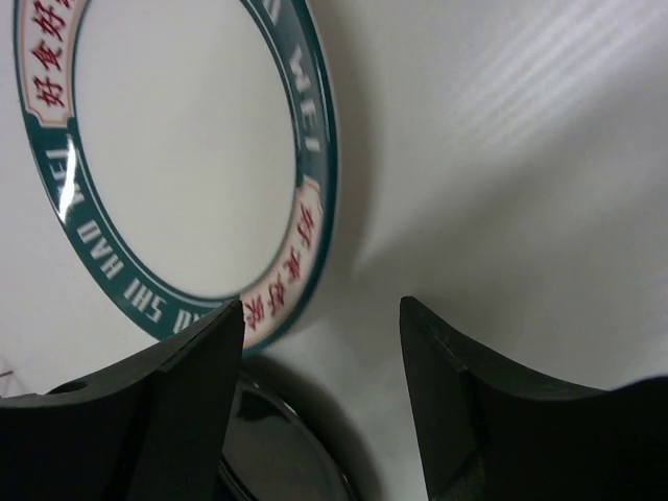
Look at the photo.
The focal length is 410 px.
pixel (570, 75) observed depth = 4.1 in.
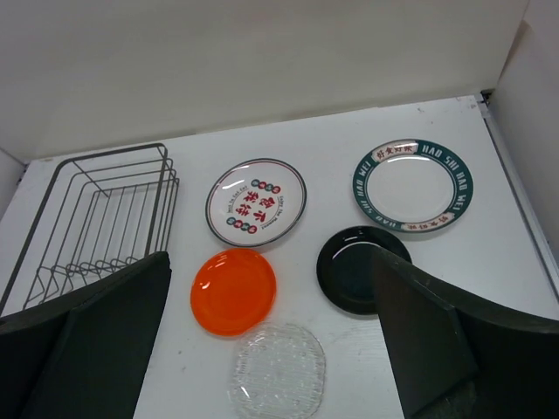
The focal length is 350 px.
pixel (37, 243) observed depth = 29.6 in.
